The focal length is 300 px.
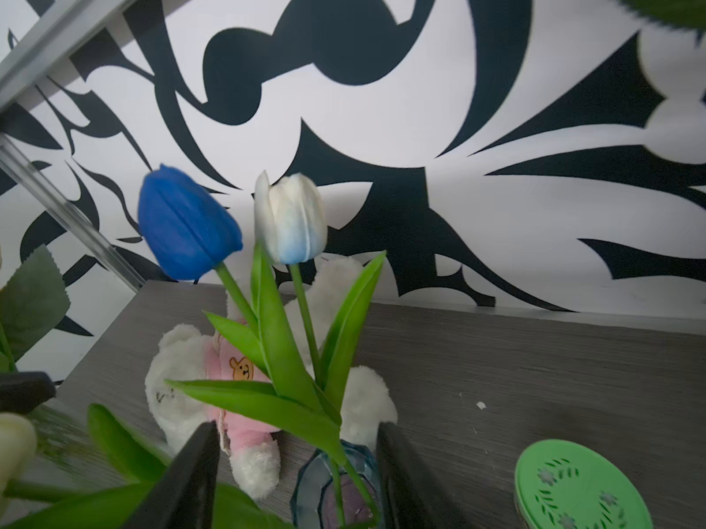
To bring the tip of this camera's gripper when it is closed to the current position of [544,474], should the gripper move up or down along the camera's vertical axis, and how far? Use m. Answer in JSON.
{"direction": "down", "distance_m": 0.087}

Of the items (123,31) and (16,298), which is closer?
(16,298)

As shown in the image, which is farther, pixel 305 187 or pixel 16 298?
pixel 16 298

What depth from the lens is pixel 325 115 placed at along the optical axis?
29.9 centimetres

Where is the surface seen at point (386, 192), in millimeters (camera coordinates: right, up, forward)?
(34, 75, 341)

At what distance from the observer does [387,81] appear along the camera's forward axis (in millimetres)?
267

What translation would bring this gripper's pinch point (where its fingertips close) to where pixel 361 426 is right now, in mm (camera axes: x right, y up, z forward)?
(18, -72, 151)

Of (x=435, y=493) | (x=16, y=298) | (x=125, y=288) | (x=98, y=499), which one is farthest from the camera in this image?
(x=125, y=288)

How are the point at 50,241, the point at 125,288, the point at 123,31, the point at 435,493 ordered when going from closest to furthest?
the point at 435,493 → the point at 123,31 → the point at 50,241 → the point at 125,288

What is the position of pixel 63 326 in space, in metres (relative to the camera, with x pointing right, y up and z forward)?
(-0.620, -0.124, 0.546)

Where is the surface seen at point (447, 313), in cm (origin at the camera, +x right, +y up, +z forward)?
(11.4, -5.8, 39.4)

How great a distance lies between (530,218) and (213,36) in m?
0.351

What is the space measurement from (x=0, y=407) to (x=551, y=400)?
1.268 feet

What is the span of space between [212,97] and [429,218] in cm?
27.5

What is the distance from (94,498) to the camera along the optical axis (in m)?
0.091

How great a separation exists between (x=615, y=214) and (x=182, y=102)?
451 mm

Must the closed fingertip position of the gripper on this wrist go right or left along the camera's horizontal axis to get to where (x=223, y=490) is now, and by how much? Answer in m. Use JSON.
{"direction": "left", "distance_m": 0.047}

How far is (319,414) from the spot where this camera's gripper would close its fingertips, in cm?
6.7

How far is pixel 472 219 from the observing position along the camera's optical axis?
337 millimetres

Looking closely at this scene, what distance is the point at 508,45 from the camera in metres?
0.235

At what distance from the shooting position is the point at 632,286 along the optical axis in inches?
13.31

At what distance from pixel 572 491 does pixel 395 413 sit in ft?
0.400

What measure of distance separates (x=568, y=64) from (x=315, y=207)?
0.223 meters

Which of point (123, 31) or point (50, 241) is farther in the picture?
point (50, 241)

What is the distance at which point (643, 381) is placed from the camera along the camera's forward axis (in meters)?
0.303

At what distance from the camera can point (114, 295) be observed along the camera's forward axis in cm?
63.6

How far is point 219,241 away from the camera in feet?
0.343
